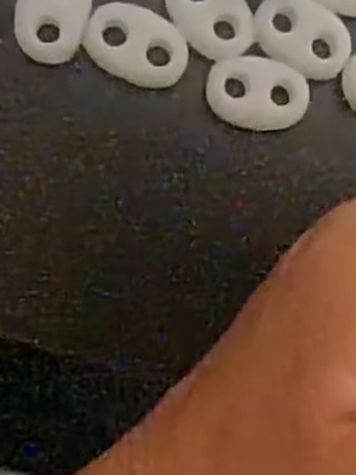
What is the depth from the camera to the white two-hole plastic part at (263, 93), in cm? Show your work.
Opposite edges: (205, 93), (309, 93)
Actual span across the line of sight ≈ 2.3 cm
Span in the image = 309 − 205 = 104 px
Focal length ≈ 860 px
Distance from the camera = focal length × actual span / span in the image = 860 × 2.3 / 104 = 19.0 cm
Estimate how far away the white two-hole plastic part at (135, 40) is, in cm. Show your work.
Opposite edges: (88, 23), (186, 68)
Actual span across the line of sight ≈ 2.3 cm
Span in the image = √((186 − 88)² + (68 − 23)²) = 108 px
Distance from the camera = focal length × actual span / span in the image = 860 × 2.3 / 108 = 18.3 cm
